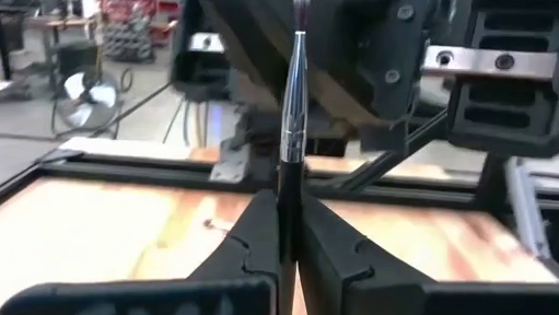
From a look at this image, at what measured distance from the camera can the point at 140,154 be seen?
628 mm

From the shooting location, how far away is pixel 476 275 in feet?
1.417

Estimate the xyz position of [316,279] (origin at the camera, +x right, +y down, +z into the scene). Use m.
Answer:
(0.008, 0.026, 0.077)

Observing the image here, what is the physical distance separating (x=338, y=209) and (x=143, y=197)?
29.3 centimetres

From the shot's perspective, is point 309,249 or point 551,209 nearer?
point 309,249

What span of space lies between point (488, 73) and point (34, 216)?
20.53 inches

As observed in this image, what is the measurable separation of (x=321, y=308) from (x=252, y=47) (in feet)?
0.284

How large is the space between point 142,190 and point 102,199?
0.059m

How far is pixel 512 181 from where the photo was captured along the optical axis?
52.9cm

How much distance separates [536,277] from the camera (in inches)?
17.41

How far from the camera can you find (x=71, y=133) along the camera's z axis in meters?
2.901

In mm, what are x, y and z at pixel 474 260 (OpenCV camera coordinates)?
(242, 129, 459)

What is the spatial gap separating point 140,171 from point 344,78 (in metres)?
0.504

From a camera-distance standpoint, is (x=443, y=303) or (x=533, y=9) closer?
(x=443, y=303)

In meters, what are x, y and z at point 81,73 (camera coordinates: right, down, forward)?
(-1.729, -0.729, 2.948)

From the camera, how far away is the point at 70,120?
9.355ft

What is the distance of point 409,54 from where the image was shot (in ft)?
0.450

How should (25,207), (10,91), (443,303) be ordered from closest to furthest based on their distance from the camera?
(443,303), (25,207), (10,91)

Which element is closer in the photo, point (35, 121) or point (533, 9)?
point (533, 9)

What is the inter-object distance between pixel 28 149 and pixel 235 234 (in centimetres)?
313.6

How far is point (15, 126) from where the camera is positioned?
2951mm

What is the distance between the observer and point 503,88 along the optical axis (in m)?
0.146

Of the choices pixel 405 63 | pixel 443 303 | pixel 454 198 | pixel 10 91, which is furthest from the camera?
pixel 10 91
